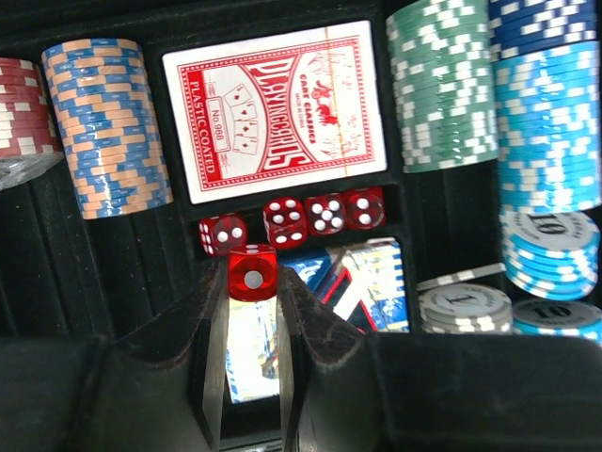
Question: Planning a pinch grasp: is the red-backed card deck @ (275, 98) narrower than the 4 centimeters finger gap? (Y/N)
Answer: N

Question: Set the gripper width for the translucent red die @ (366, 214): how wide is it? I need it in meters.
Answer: Roughly 0.017 meters.

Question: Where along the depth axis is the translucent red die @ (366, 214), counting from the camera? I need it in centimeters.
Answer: It's about 18.6 centimeters away.

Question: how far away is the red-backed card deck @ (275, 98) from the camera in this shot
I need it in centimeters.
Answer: I'd say 17.7 centimeters.

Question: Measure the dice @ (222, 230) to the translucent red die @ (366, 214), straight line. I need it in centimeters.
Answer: Straight line: 6.6 centimeters.

